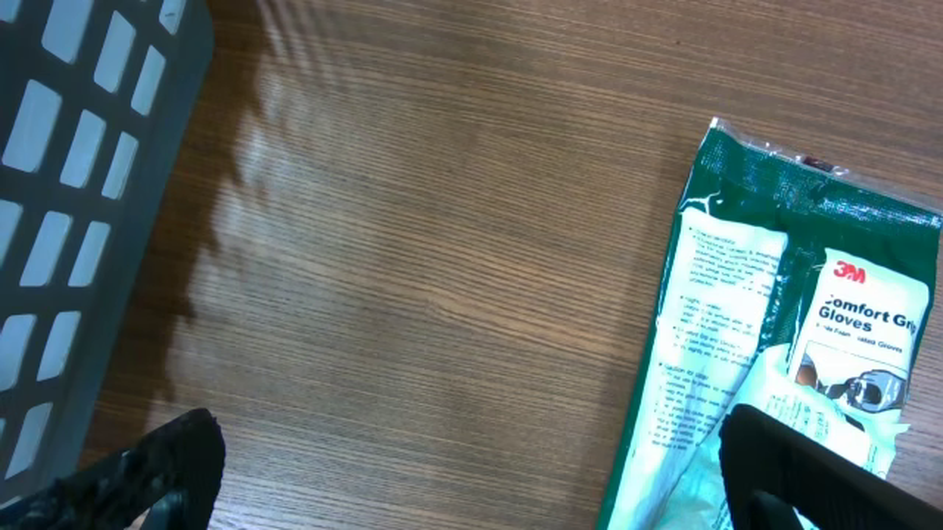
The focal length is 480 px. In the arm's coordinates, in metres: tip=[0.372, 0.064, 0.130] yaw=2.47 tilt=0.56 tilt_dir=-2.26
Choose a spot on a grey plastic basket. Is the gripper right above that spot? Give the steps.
Grey plastic basket: at (103, 58)
Going straight down, the gripper lands at: (466, 363)
Gap right in the image ≈ -0.128 m
Gap up in the image ≈ 0.111 m
Image right, in the arm's axes = (cos(yaw), sin(yaw)) = (cos(2.47), sin(2.47)) = (-0.783, 0.622)
Image up, in the arm's axes = (-sin(yaw), cos(yaw)) = (-0.622, -0.783)
Move = gap right × image right + gap up × image up = -0.128 × (-0.783, 0.622) + 0.111 × (-0.622, -0.783) = (0.031, -0.167) m
New position = tip + move = (0.372, 0.064) + (0.031, -0.167) = (0.403, -0.103) m
Length of the move = √(0.031² + (-0.167)²) = 0.170 m
Lined up (within 0.02 m)? 0.170 ≥ 0.02, so no
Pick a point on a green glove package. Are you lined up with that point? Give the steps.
Green glove package: at (800, 274)
Going straight down, the gripper lands at: (466, 363)
Gap right in the image ≈ 0.163 m
Gap up in the image ≈ 0.046 m
Image right, in the arm's axes = (cos(yaw), sin(yaw)) = (cos(2.47), sin(2.47)) = (-0.783, 0.622)
Image up, in the arm's axes = (-sin(yaw), cos(yaw)) = (-0.622, -0.783)
Move = gap right × image right + gap up × image up = 0.163 × (-0.783, 0.622) + 0.046 × (-0.622, -0.783) = (-0.156, 0.065) m
New position = tip + move = (0.372, 0.064) + (-0.156, 0.065) = (0.216, 0.129) m
Length of the move = √((-0.156)² + 0.065²) = 0.169 m
Lined up (within 0.02 m)? 0.169 ≥ 0.02, so no
